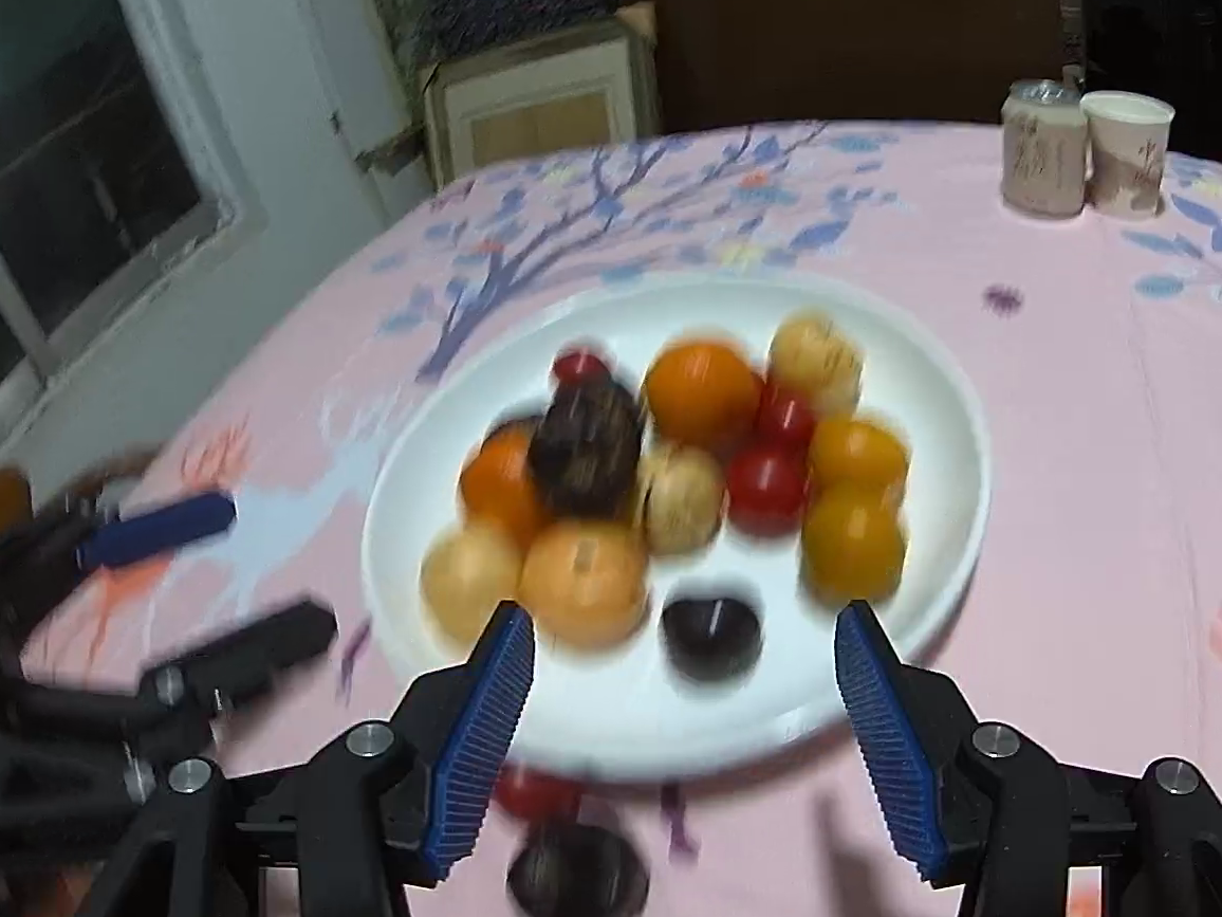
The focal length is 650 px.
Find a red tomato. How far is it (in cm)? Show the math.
Position in the image: (767, 475)
Edges: (766, 443), (766, 536)
Span in the image = 536 - 443 = 93 px
Actual span ≈ 3.5 cm
Distance from the camera = focal length × actual span / span in the image = 650 × 3.5 / 93 = 24.5 cm
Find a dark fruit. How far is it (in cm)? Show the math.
Position in the image: (709, 637)
Edges: (663, 638), (760, 638)
Span in the image = 760 - 663 = 97 px
Actual span ≈ 3.1 cm
Distance from the camera = focal length × actual span / span in the image = 650 × 3.1 / 97 = 20.8 cm
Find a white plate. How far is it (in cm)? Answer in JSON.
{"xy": [609, 718], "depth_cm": 20.6}
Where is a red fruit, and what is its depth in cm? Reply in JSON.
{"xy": [533, 794], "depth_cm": 17.9}
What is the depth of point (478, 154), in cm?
143.8
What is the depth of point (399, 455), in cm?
28.6
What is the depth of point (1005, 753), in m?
0.073
